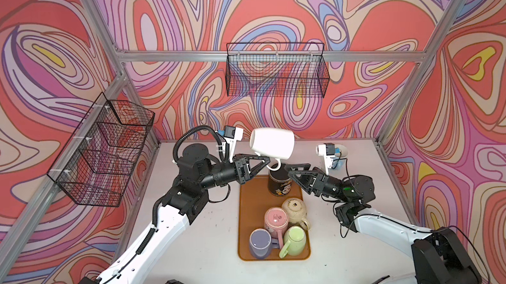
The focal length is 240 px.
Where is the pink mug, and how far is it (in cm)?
(276, 218), 83.1 cm
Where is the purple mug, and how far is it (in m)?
(261, 241), 0.812 m
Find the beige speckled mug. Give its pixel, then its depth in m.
(296, 208), 0.882 m
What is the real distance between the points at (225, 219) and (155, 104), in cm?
62.7
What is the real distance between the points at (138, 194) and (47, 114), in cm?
52.8
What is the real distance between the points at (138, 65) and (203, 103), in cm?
29.6
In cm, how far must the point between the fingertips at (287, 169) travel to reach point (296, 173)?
4.5
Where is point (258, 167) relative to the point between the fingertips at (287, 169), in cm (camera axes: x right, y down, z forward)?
-8.1, -0.6, -5.2
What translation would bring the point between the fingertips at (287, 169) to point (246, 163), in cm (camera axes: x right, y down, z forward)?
-11.2, -1.8, -7.6
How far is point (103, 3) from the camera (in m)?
0.781
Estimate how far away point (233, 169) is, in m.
0.587
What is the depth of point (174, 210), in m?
0.504
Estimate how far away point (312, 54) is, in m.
0.891
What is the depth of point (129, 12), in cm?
81.0
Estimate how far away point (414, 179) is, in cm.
101.6
